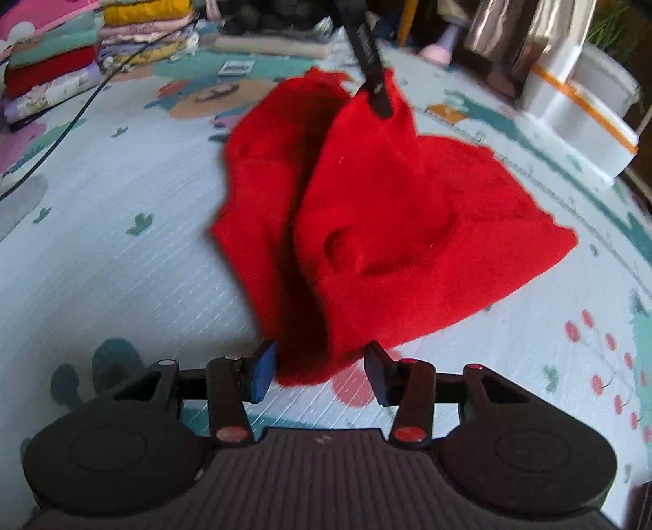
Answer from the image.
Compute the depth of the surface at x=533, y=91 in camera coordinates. 53.9 centimeters
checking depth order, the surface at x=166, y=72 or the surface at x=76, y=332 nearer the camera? the surface at x=76, y=332
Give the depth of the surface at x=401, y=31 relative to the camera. 75.6 centimeters
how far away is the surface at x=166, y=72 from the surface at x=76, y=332 51.9 centimeters
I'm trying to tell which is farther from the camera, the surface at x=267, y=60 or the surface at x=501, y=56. the surface at x=501, y=56
